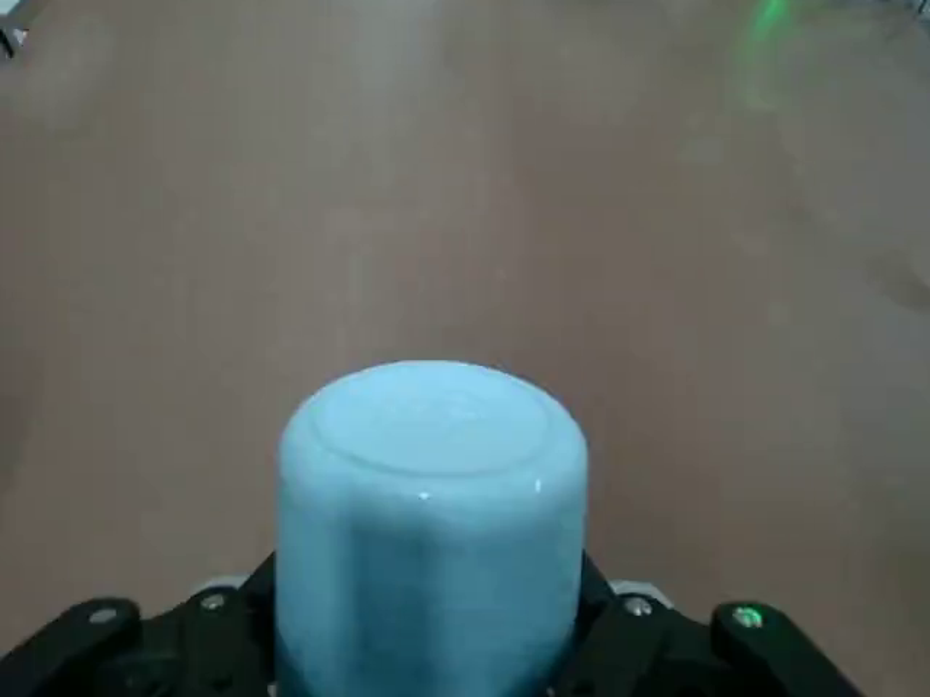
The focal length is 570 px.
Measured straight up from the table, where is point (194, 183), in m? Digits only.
0.000
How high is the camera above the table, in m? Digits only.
0.395
